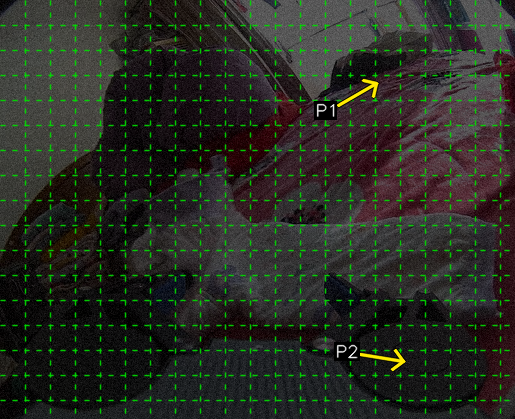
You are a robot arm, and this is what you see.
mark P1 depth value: 25.2 in
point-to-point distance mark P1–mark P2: 33.8 in
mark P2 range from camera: 1.7 in
